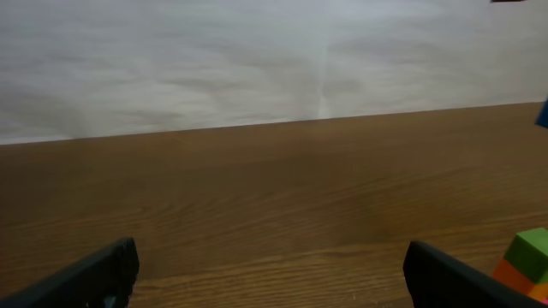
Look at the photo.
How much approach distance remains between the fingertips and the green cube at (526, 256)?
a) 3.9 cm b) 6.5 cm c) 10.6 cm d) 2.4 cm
c
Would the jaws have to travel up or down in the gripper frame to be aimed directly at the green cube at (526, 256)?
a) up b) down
b
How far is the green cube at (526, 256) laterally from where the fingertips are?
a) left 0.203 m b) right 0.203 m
b
